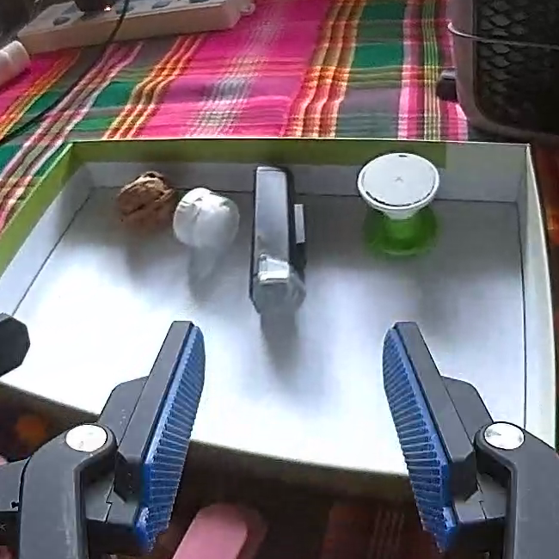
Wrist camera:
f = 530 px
To slide the brown walnut toward the centre of the photo, which side of it should I push, left or right?
left

If the robot turns its camera a little to the left, does the brown walnut move toward the middle of the view?
yes

